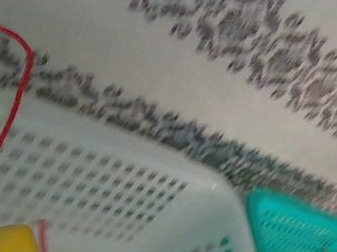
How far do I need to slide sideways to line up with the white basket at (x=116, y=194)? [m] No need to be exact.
left: 0.08 m
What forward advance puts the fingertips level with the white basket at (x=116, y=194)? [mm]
162 mm
